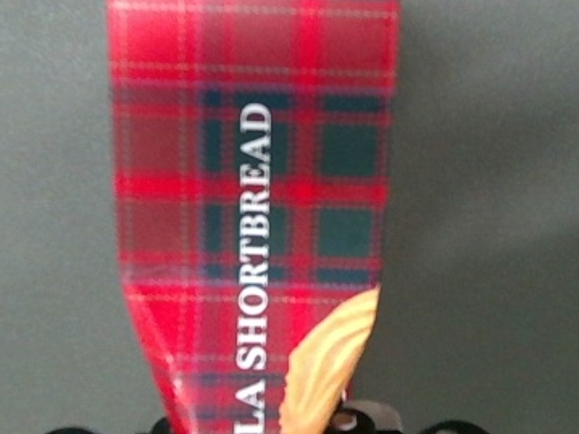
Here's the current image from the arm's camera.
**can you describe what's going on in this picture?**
a red and green tartan packet with white lettering that includes the word shortbread stands out against a plain grey background. there's a picture of a golden biscuit on its lower part, and some dark parts, probably the gripper's, peek in along the bottom edge.

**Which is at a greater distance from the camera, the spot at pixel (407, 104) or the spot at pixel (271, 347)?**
the spot at pixel (407, 104)

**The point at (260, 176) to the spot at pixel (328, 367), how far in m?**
around 0.031 meters

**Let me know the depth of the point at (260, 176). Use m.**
around 0.088 meters

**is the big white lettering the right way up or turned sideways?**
turned sideways, reading upwards

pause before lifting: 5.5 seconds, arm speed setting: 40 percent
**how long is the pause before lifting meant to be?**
the pause before lifting is 5.5 seconds.

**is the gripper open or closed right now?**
can't tell, it's barely in view

